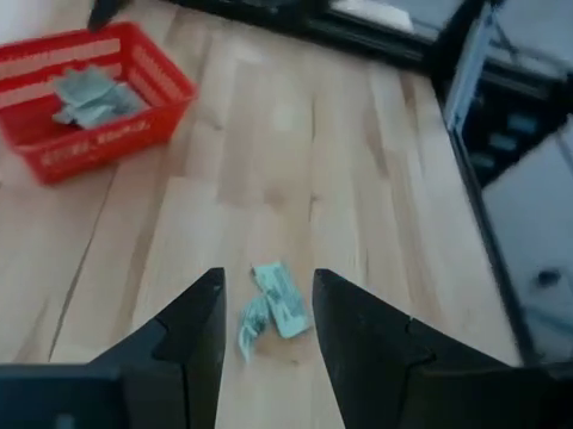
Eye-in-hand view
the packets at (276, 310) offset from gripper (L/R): Right: 2 cm
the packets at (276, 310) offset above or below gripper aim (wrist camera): Down: 11 cm
